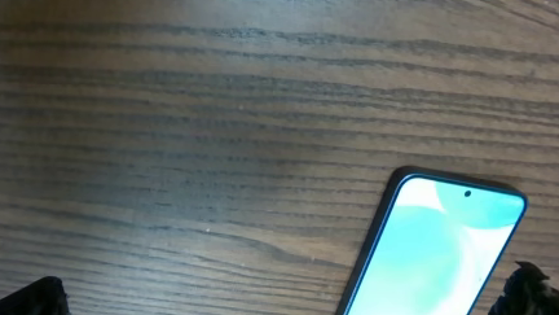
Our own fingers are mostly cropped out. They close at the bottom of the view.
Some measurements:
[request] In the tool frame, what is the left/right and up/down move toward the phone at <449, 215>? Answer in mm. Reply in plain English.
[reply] Move 86 mm to the right and 45 mm down.
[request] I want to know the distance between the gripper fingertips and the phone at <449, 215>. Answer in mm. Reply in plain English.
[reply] Close to 139 mm.
